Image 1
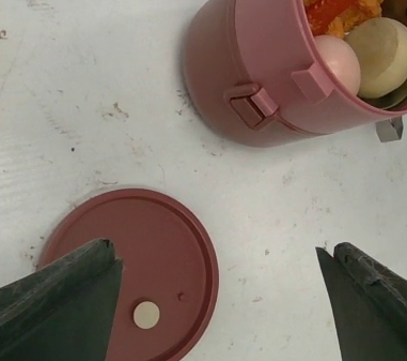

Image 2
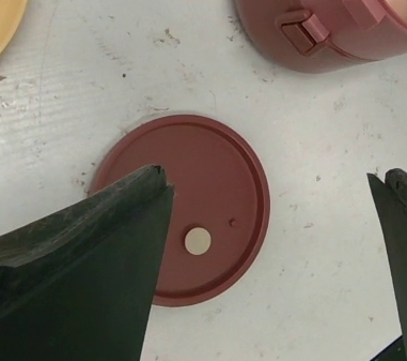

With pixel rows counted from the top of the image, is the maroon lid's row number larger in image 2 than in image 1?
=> no
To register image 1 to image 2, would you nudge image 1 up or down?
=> up
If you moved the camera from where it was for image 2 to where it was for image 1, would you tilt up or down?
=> up
